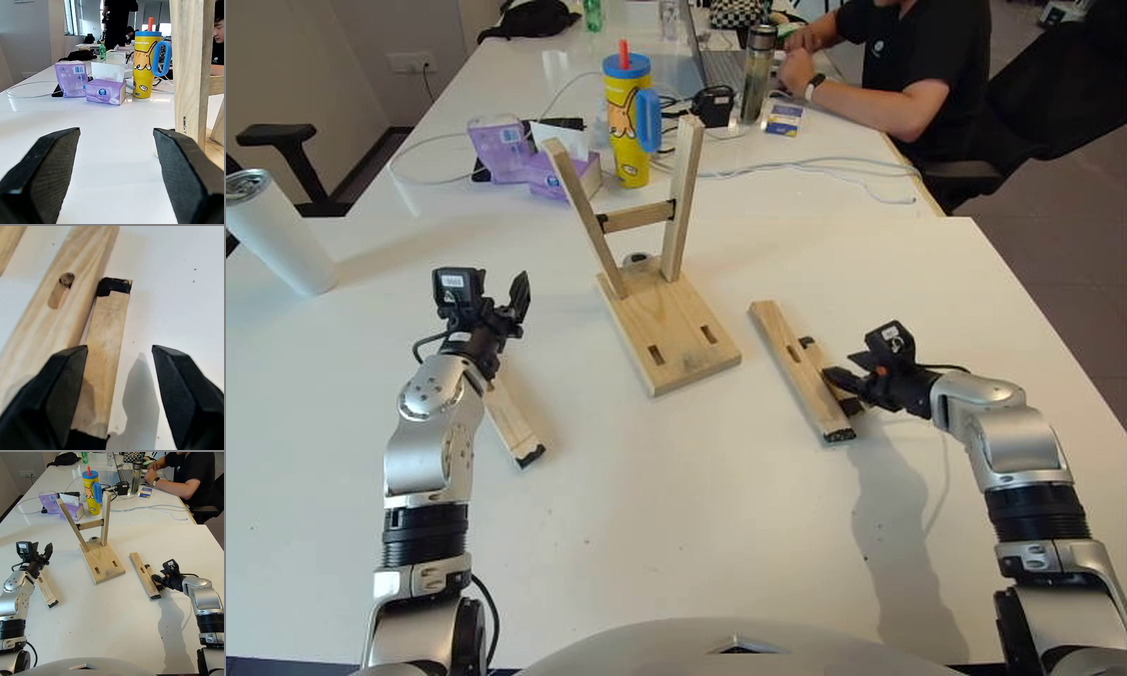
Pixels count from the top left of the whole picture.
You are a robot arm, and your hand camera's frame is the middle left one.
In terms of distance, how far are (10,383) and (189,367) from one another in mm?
110

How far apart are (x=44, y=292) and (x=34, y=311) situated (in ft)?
0.065

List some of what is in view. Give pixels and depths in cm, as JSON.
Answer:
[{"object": "short crossbar", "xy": [108, 361], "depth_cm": 10.2}]

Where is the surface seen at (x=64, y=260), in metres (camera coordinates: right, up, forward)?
(-0.044, 0.072, 0.138)

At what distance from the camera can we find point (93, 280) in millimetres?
130

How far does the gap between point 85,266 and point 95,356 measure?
3.38 inches

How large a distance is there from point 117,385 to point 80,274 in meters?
0.102

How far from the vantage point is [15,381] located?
0.319ft

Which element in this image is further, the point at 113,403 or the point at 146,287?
the point at 146,287

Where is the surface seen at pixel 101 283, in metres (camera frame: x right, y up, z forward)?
(-0.009, 0.049, 0.131)

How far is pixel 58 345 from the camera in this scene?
0.107 meters

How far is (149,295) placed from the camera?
0.140 meters

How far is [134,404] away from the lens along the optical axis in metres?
0.104

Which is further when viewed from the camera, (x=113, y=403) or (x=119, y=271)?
(x=119, y=271)

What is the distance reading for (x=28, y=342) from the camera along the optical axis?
10.9 centimetres

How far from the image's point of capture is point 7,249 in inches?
6.37

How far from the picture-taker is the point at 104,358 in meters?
0.104
